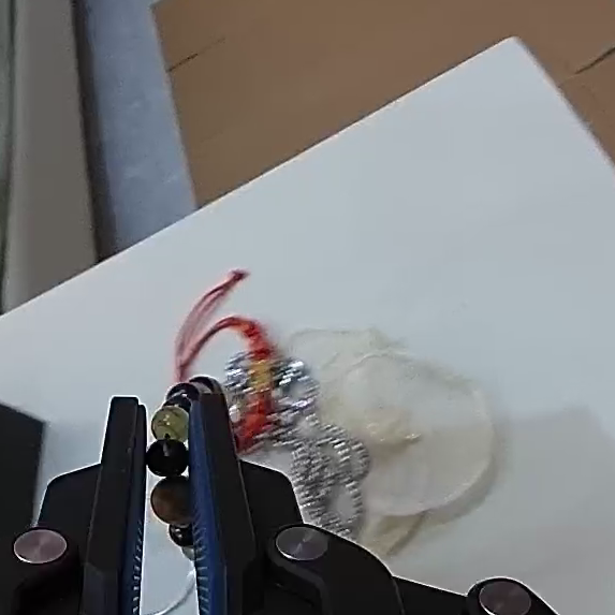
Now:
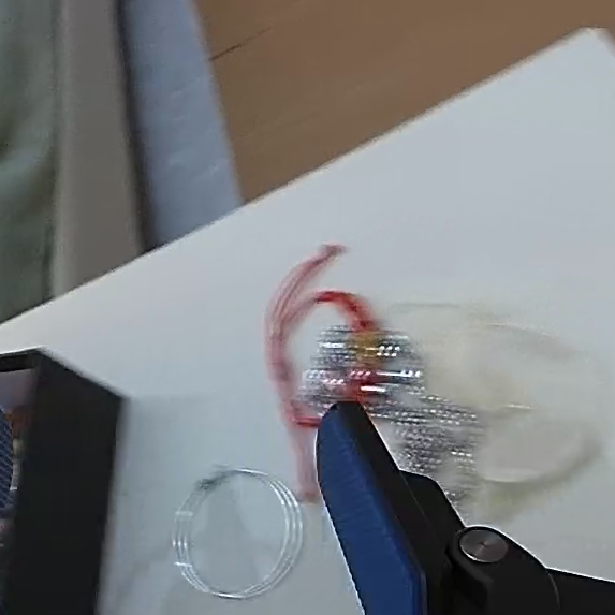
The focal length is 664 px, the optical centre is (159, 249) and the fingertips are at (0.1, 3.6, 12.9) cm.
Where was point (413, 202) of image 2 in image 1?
[317, 226]
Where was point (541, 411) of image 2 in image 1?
[432, 442]
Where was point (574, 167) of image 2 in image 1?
[481, 187]
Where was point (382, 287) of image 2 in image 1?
[284, 314]
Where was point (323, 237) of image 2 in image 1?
[232, 262]
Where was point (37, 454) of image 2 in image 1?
out of view
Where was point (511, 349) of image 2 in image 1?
[404, 377]
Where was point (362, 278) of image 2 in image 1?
[262, 304]
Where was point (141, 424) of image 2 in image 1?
[58, 449]
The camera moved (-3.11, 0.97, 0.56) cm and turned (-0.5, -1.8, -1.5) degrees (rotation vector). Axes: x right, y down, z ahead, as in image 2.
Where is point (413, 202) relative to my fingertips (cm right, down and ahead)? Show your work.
Same point in image 1: (317, 226)
Lens distortion: too large to triangulate
Depth by eye ≈ 25.4 cm
Right of the camera ≈ 10.3 cm
Down from the camera ≈ -1.9 cm
From the fingertips = (right, down, depth) − fingertips = (10.3, -1.9, 25.4) − (0.1, 3.6, 12.9) = (10.2, -5.5, 12.5) cm
Would the fingertips close on that exact spot? no
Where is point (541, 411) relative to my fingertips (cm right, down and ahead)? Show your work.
Same point in image 1: (432, 442)
Lens distortion: too large to triangulate
Depth by eye ≈ 18.3 cm
Right of the camera ≈ 12.3 cm
Down from the camera ≈ 5.2 cm
From the fingertips = (right, down, depth) − fingertips = (12.3, 5.2, 18.3) − (0.1, 3.6, 12.9) = (12.2, 1.6, 5.4) cm
Would the fingertips close on that exact spot? no
